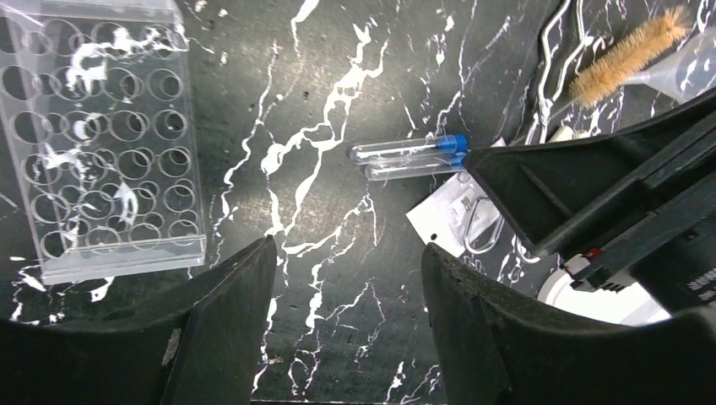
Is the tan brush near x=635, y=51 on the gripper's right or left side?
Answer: Right.
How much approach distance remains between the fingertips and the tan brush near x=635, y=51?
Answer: 7.2 inches.
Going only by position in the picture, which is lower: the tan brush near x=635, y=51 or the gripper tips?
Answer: The gripper tips.
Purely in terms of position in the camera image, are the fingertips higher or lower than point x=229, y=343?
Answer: Higher.
